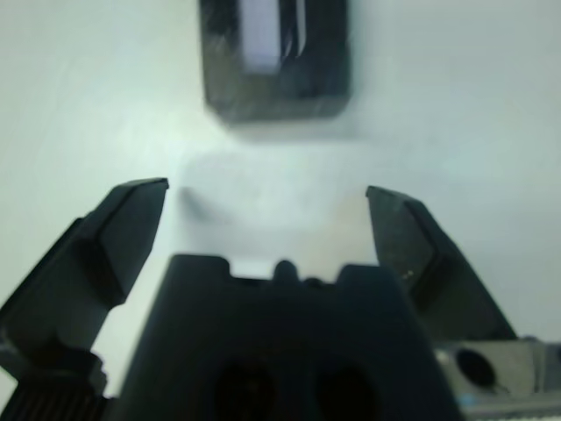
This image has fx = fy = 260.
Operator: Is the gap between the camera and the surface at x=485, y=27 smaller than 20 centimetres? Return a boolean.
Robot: true
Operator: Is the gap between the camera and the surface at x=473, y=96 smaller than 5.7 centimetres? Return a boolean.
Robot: false
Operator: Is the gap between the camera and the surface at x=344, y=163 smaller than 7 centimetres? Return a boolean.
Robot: false
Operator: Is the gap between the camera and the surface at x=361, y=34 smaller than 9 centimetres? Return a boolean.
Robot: false
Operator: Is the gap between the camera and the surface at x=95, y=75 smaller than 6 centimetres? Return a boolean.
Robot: false
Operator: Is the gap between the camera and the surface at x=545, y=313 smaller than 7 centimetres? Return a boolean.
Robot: false
